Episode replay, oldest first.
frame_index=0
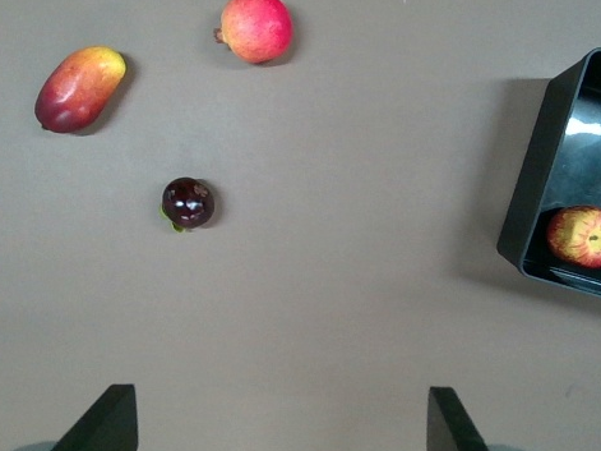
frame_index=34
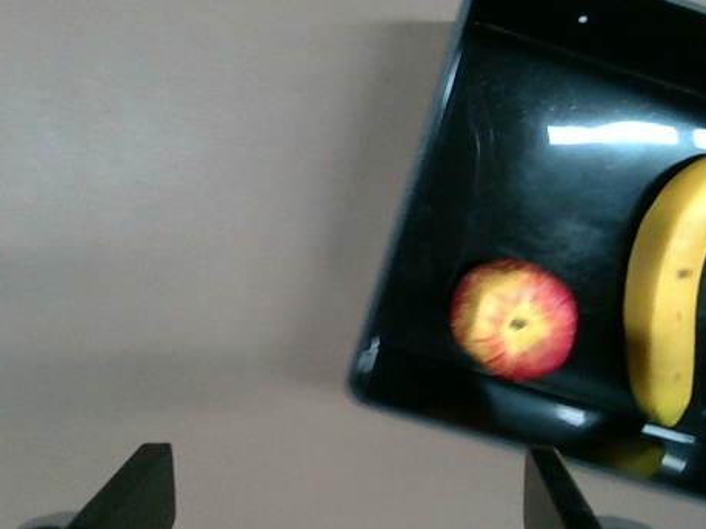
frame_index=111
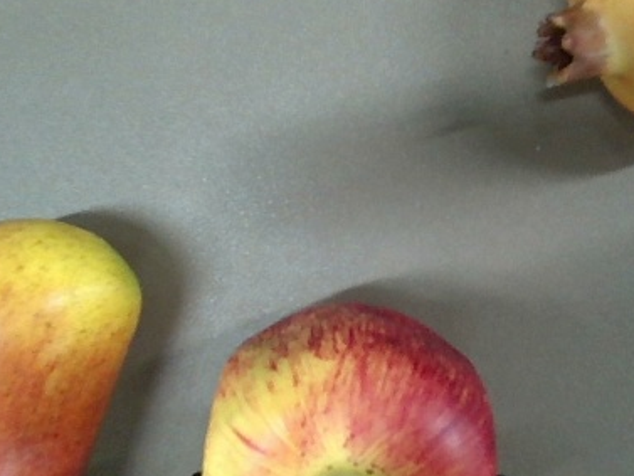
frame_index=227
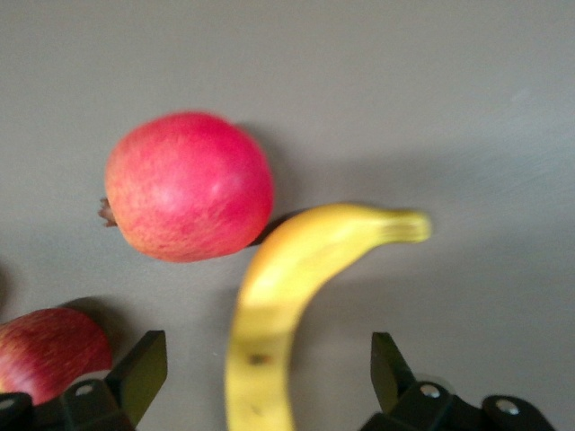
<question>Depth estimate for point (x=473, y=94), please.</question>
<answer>19 cm.</answer>
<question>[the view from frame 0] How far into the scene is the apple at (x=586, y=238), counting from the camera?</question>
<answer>53 cm.</answer>
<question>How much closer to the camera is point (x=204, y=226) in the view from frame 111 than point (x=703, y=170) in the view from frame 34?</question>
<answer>16 cm.</answer>
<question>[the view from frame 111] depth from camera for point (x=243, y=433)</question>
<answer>13 cm.</answer>
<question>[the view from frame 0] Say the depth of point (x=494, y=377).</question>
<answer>62 cm.</answer>
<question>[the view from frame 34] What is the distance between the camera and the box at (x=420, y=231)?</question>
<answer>40 cm.</answer>
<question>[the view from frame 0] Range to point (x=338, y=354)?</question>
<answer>63 cm.</answer>
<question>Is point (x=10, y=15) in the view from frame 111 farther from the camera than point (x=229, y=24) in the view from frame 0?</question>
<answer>No.</answer>
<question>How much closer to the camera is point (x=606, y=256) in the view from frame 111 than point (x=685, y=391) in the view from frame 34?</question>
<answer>19 cm.</answer>
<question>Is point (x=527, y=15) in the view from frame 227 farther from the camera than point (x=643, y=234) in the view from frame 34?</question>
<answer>No.</answer>
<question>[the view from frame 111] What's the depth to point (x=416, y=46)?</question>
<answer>18 cm.</answer>
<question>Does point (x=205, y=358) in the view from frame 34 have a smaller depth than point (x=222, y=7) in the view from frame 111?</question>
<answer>No.</answer>
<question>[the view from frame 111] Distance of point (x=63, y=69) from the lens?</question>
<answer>19 cm.</answer>
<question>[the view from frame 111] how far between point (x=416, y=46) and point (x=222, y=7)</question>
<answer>5 cm.</answer>
